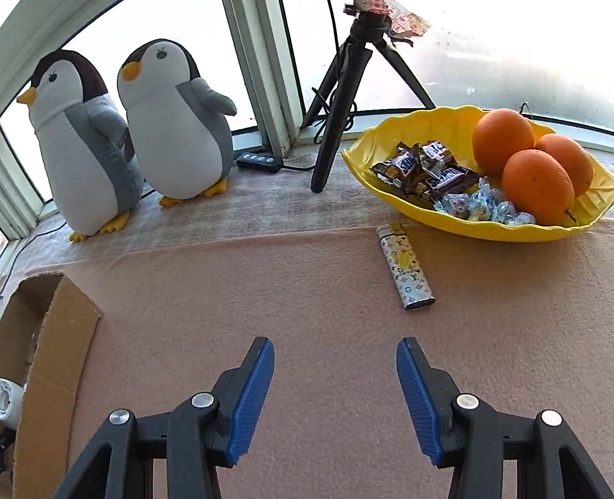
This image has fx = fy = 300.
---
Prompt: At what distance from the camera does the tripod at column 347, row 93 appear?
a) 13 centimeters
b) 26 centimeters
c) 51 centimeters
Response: b

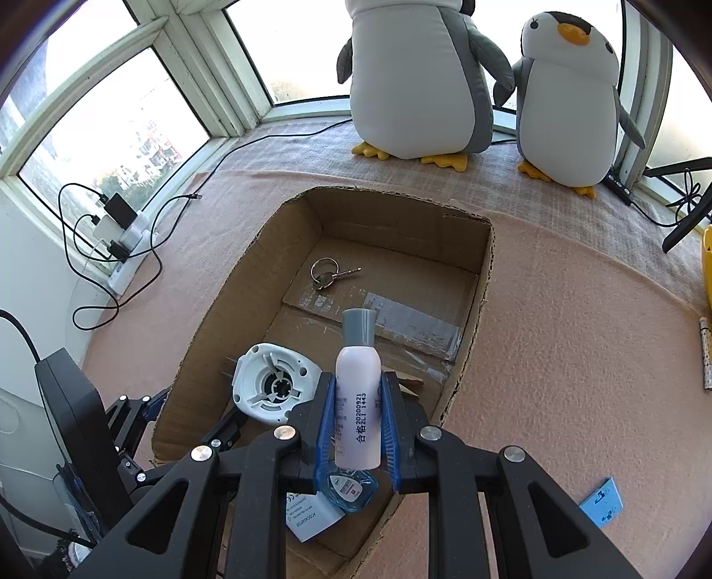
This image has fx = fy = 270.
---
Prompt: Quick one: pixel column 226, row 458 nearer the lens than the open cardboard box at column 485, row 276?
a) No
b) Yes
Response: b

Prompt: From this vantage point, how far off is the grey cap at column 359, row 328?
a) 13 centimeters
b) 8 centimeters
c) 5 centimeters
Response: a

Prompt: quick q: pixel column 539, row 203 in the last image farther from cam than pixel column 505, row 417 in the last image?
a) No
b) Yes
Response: b

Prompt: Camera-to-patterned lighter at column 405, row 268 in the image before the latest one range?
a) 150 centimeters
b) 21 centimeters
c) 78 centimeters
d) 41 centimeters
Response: b

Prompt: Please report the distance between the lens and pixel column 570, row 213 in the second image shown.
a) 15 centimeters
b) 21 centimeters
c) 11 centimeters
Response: b

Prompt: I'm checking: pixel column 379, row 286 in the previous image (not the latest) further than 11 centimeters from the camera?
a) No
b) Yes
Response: b

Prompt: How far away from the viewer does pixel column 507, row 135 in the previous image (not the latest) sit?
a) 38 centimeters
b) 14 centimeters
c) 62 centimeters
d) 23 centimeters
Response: d

